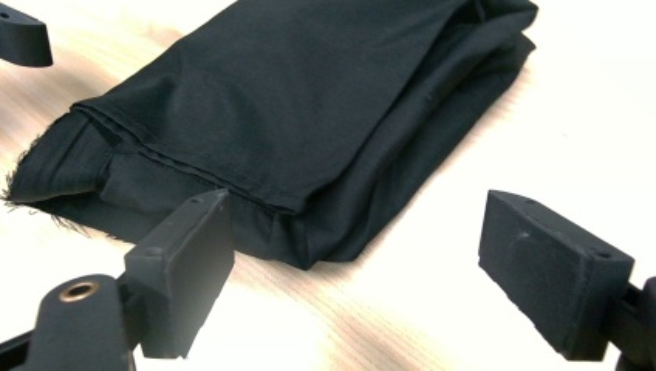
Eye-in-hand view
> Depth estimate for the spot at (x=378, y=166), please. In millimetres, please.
159
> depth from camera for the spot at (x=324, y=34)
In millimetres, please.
197
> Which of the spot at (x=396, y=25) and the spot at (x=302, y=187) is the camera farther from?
spot at (x=396, y=25)
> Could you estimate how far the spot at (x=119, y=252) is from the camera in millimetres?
174
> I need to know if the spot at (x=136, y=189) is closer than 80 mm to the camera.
no
